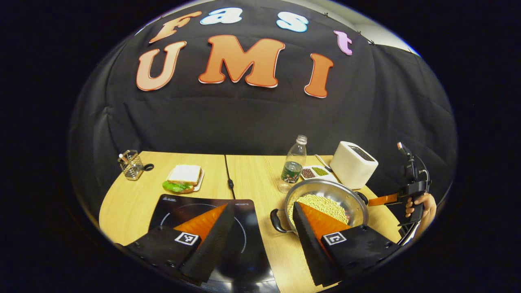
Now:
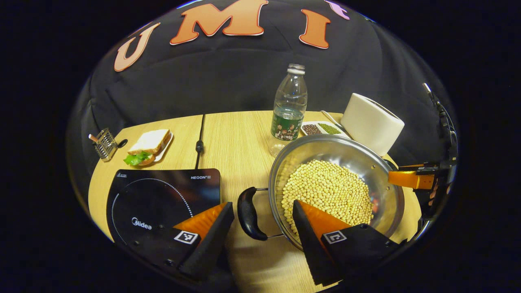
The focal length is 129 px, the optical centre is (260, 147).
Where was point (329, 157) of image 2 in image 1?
[317, 192]
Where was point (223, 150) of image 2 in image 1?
[247, 187]
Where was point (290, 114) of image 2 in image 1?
[294, 168]
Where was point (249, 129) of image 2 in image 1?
[262, 172]
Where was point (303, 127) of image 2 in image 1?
[300, 170]
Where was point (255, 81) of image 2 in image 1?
[267, 132]
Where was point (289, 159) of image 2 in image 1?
[293, 194]
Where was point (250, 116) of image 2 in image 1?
[262, 160]
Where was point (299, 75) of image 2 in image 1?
[303, 145]
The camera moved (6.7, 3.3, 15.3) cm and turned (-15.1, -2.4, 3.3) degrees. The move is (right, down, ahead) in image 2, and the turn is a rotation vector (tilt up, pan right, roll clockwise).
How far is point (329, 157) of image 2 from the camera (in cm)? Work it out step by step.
In image 1: (317, 192)
Lens distortion: too large to triangulate
Depth ≈ 25.3 cm
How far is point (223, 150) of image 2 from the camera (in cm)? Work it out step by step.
In image 1: (247, 187)
Lens distortion: too large to triangulate
Depth ≈ 30.5 cm
